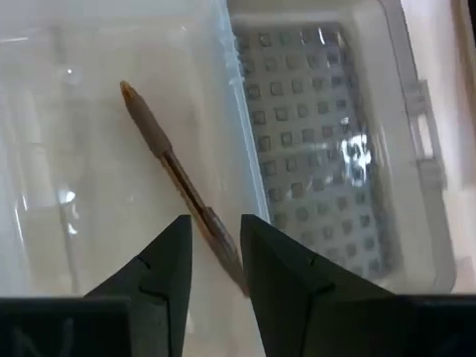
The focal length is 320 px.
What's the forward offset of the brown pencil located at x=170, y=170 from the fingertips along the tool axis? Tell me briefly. About 8.8 cm, forward only.
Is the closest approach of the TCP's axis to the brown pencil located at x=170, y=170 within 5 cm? Yep
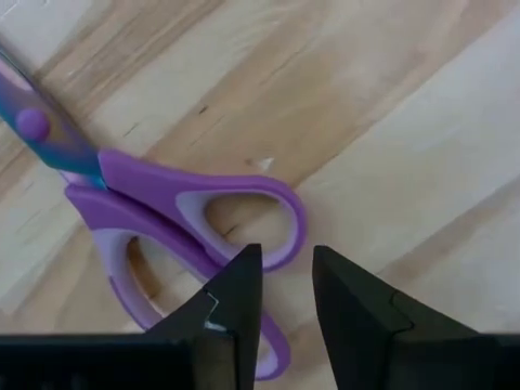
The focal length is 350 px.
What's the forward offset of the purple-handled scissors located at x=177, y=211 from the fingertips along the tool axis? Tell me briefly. About 2.5 cm, forward only.
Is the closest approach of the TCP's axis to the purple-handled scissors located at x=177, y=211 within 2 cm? Nope
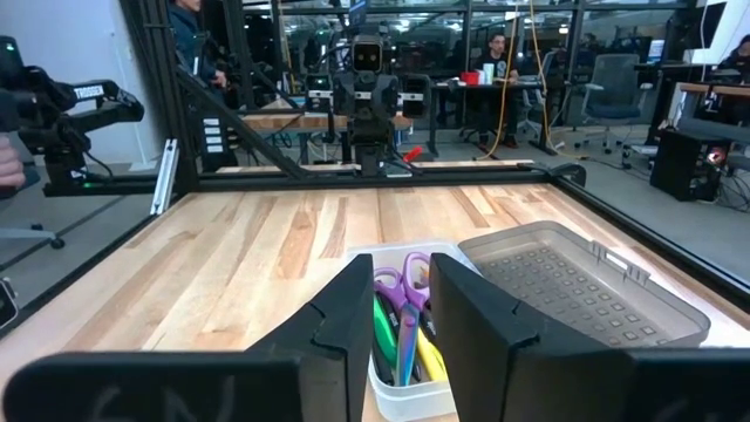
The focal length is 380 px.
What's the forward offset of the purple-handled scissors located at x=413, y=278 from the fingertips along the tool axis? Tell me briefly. About 29.2 cm, forward only.
